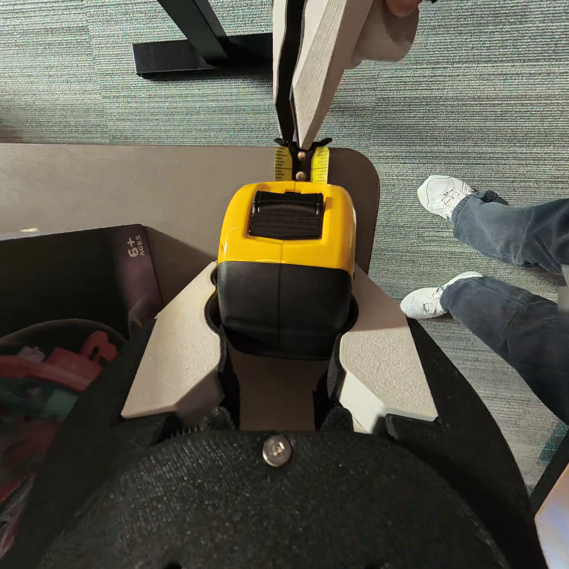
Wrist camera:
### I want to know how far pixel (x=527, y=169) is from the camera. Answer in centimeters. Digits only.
73.4

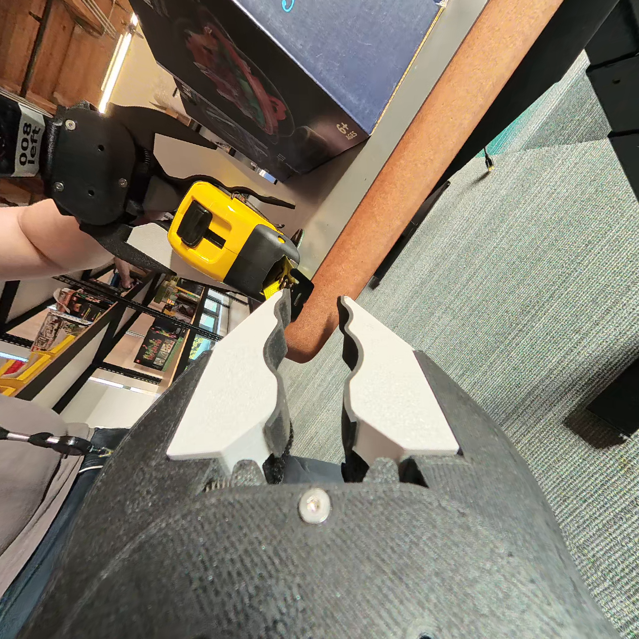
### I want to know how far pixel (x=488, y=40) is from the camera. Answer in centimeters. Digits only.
12.5

